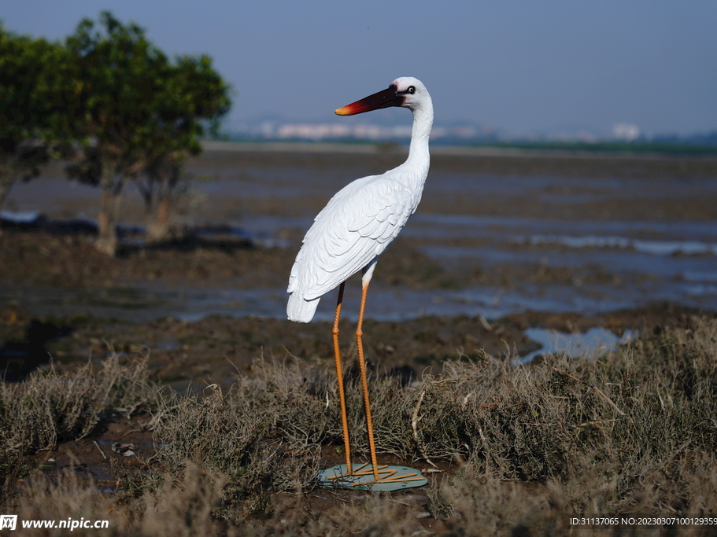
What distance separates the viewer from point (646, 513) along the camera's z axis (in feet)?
12.4

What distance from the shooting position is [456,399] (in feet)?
17.3

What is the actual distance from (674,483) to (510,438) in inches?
42.9

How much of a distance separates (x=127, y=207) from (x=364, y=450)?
66.6 feet

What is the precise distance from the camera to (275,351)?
8.45m

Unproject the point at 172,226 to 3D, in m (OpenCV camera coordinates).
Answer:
(-4.35, -1.00, 16.77)

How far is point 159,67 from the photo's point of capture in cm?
1386

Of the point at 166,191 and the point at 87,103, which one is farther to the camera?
the point at 166,191

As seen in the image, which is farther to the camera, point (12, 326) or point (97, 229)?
point (97, 229)

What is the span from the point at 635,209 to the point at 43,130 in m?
20.8

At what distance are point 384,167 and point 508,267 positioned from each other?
40.5 metres

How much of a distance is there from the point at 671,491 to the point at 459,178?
38.8m

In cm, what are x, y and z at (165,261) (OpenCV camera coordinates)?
(-377, -14, 1399)

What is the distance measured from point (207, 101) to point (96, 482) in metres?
11.0

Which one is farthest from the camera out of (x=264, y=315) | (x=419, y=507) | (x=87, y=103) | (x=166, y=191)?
(x=166, y=191)

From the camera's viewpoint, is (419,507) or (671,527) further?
(419,507)

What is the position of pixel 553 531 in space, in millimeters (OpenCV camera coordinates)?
(960, 1298, 3557)

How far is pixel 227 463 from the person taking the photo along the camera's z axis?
4525 millimetres

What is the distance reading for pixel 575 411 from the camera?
4.88 metres

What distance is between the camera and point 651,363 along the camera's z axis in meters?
6.59

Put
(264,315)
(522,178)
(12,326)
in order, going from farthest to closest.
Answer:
(522,178) > (264,315) > (12,326)

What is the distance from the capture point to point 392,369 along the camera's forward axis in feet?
24.9

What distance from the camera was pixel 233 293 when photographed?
1221cm
